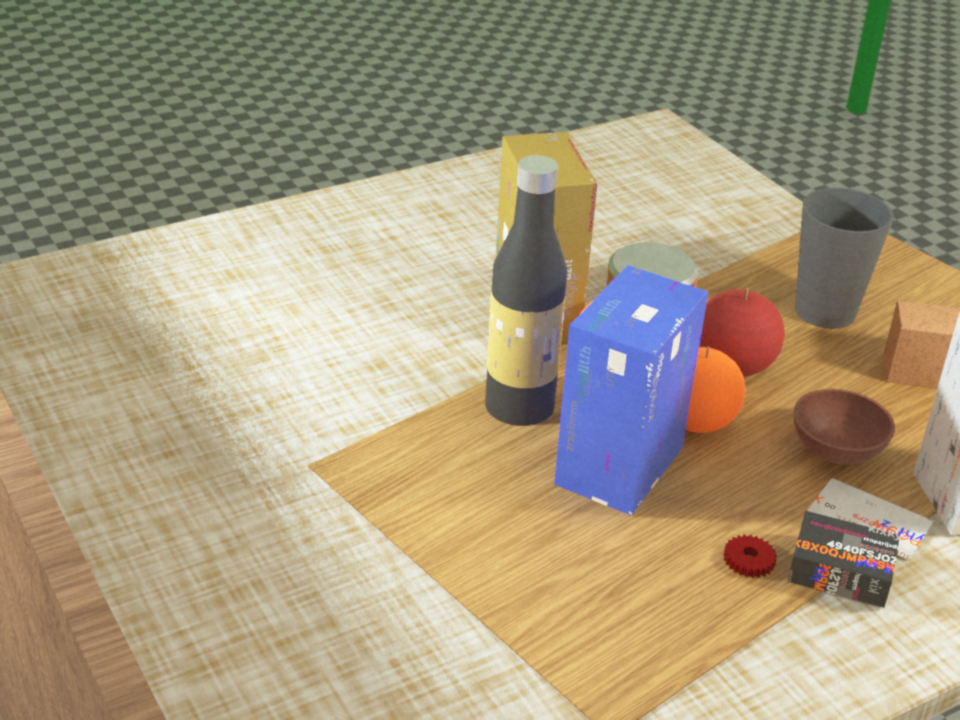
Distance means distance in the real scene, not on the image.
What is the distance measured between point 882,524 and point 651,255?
367 mm

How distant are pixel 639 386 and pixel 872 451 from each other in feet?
0.753

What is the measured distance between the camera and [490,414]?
122.2 cm

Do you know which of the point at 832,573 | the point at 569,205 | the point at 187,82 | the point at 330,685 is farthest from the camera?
the point at 187,82

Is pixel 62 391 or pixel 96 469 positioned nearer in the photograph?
pixel 96 469

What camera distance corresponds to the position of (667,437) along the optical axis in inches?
45.01

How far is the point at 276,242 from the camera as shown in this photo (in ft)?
4.706

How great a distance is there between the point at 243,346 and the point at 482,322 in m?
0.220

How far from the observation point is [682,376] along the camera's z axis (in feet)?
3.681

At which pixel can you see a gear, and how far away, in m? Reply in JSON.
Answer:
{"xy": [746, 563], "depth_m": 1.078}

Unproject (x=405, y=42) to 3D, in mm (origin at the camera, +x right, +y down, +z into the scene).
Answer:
(-199, -849, 3861)

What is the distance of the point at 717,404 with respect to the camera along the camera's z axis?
3.854 feet

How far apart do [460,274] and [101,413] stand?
379 millimetres

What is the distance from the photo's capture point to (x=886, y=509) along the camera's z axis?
3.757 feet

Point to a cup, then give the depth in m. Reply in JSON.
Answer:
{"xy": [838, 253], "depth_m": 1.293}

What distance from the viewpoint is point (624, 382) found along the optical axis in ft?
3.484

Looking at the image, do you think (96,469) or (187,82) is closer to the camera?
(96,469)

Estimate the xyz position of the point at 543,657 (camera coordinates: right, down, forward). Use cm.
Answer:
(4.4, 20.7, 100.4)

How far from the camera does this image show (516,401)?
1.197 meters
